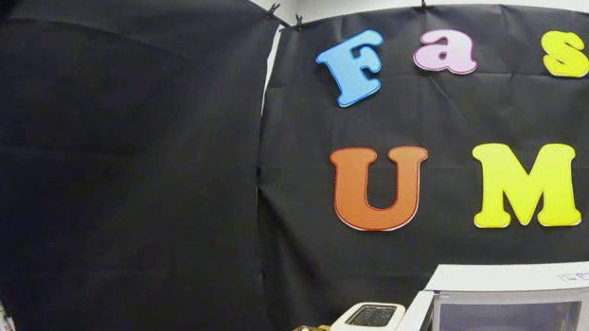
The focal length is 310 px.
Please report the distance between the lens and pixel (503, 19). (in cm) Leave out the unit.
82.5
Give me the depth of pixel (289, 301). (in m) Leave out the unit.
0.908
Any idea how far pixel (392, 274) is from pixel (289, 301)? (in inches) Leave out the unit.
14.3
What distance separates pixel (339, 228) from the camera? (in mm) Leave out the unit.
895
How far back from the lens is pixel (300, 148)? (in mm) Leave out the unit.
1006
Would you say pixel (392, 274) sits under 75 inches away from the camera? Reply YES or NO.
YES.
